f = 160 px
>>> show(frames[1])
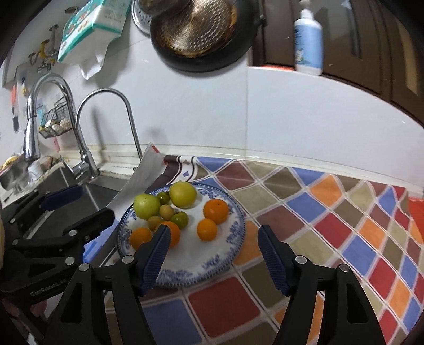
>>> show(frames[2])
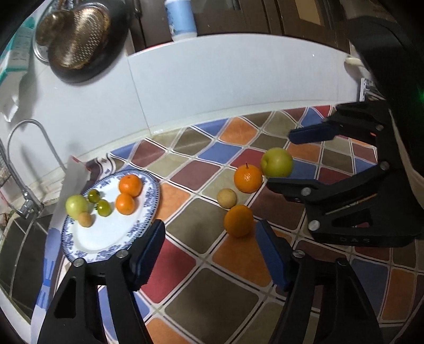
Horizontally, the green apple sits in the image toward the right.
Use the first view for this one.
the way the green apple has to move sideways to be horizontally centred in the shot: right.
